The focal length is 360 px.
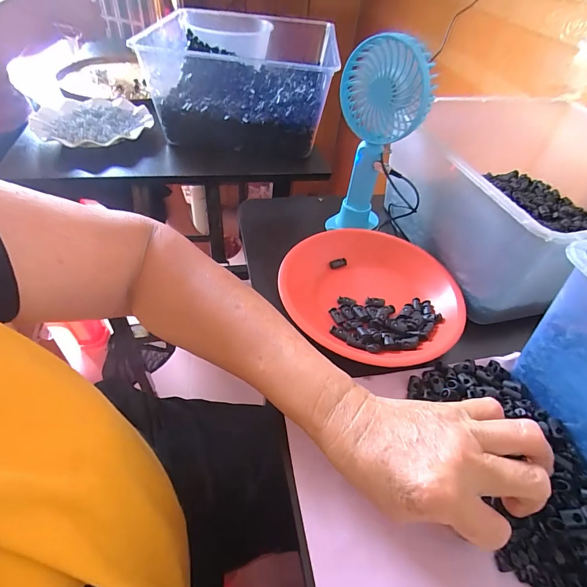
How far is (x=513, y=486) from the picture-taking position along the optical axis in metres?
0.211

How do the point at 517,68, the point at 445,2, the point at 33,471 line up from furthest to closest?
1. the point at 445,2
2. the point at 517,68
3. the point at 33,471

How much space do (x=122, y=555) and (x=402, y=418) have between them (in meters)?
0.184

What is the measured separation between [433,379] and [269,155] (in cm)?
45.0

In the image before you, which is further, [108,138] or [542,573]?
[108,138]

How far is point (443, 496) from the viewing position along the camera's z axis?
20.0 centimetres

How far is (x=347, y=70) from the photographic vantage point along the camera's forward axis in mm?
382

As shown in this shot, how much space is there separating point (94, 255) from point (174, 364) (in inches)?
33.30

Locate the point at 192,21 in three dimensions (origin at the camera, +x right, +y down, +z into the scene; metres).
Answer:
(-0.215, -0.580, 0.758)

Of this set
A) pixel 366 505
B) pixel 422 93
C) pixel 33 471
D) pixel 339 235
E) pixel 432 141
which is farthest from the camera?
pixel 432 141

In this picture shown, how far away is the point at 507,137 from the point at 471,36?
40.8 cm

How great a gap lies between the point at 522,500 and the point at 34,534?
277 mm

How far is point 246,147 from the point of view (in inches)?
23.51

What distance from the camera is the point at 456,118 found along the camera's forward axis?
500 millimetres

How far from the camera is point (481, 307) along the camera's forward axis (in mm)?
376

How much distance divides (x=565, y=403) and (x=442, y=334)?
11.0 centimetres

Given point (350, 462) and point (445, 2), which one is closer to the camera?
point (350, 462)

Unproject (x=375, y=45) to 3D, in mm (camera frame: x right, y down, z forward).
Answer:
(83, -251, 360)

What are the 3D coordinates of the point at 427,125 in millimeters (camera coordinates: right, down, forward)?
(190, -237, 502)

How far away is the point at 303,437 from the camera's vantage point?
0.280 metres

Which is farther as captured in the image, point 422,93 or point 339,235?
point 339,235

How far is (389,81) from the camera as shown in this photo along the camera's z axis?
368 mm

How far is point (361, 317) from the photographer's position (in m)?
0.370
